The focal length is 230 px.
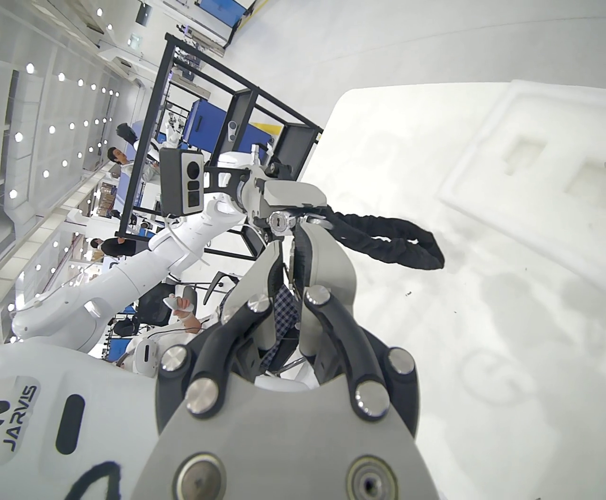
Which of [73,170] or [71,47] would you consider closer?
[71,47]

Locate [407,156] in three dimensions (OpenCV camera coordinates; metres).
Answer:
(0.239, -0.177, 0.465)

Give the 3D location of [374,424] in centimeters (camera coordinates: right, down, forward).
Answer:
(2.0, 4.6, 5.4)

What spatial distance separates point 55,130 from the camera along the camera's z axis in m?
4.057

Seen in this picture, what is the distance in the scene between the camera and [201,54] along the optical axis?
763mm

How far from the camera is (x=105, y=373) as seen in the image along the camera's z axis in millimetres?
302

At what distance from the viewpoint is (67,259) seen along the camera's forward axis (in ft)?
15.203

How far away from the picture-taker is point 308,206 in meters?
0.194

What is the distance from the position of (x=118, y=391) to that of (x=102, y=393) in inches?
0.79

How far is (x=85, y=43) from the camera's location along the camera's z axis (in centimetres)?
388.4

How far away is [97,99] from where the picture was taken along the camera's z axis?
4.724 m

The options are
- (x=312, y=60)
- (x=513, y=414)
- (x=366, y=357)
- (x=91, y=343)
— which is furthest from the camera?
(x=312, y=60)

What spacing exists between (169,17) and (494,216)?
6.616 meters

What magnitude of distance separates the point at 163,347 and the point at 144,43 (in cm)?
653.3

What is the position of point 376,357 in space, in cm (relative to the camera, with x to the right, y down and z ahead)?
(2.7, 3.8, 7.2)

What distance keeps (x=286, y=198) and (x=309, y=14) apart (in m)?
3.192

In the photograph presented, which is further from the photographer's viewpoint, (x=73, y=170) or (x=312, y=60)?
(x=73, y=170)

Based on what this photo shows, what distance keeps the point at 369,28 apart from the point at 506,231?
1.981 m

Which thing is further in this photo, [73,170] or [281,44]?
[73,170]

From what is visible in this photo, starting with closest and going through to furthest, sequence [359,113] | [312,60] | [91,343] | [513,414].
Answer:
1. [513,414]
2. [91,343]
3. [359,113]
4. [312,60]

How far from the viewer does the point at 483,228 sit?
337mm

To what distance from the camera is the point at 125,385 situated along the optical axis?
1.010ft

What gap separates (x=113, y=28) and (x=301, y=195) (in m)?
7.094
